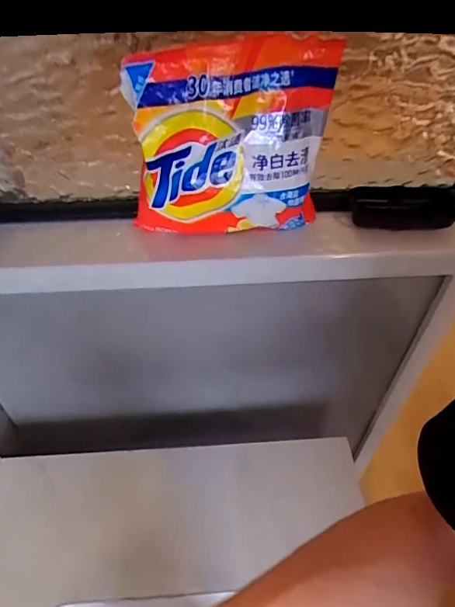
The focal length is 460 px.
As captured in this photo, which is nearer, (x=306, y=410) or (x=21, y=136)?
(x=21, y=136)

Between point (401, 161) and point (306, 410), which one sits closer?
point (401, 161)

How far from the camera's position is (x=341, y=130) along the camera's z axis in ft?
1.426

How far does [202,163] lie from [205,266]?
0.104 meters

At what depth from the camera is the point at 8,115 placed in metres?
0.426

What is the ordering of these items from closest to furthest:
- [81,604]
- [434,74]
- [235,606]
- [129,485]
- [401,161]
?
1. [235,606]
2. [434,74]
3. [401,161]
4. [81,604]
5. [129,485]

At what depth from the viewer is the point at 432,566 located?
0.368 meters

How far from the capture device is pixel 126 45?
1.246ft

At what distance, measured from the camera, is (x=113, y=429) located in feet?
2.463

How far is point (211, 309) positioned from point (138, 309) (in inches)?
3.29

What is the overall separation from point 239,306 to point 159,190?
17.5 centimetres

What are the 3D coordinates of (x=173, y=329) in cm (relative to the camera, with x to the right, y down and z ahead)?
(-6.7, 3.2, 56.7)

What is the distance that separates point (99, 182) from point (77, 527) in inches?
16.93

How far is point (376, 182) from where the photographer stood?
49.4 cm

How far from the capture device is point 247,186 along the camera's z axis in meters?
0.437

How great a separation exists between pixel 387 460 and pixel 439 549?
1.274m

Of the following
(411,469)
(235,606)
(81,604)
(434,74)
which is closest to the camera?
(235,606)

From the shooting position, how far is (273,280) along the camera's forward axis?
486 millimetres

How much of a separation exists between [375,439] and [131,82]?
63.7cm

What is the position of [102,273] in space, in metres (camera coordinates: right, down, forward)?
(-0.128, -0.031, 0.469)

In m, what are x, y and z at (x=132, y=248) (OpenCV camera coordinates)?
(-0.109, -0.063, 0.525)

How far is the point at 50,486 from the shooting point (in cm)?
59.8

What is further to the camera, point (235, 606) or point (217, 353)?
point (217, 353)
